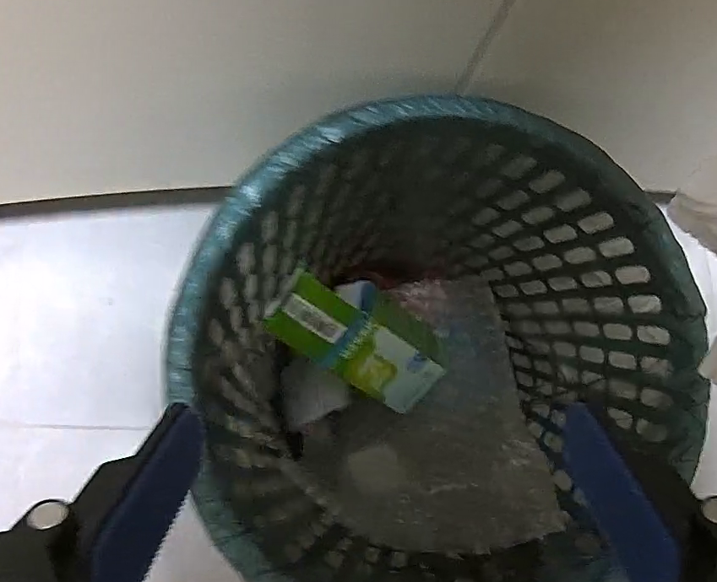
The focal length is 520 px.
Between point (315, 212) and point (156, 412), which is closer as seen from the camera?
point (315, 212)

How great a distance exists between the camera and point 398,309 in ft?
1.183

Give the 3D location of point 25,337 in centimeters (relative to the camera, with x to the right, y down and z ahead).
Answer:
(-32.6, 4.8, 43.2)

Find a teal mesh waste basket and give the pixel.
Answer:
[624,263]

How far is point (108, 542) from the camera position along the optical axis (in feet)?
0.226

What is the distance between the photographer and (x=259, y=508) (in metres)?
0.254

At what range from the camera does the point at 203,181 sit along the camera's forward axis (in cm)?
34.9

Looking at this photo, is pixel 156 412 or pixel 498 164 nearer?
pixel 498 164

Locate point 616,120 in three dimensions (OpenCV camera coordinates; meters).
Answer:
(0.158, -0.105, 0.280)

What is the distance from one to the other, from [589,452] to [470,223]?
24.5 centimetres

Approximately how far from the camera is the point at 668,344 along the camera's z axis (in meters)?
0.251

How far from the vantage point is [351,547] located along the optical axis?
0.306 metres

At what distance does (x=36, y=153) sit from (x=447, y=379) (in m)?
0.335

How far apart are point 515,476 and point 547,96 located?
0.262 meters

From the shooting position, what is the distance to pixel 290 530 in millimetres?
265

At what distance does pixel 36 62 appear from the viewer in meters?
0.196

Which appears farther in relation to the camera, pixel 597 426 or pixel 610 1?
pixel 610 1

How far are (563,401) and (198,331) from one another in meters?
0.255
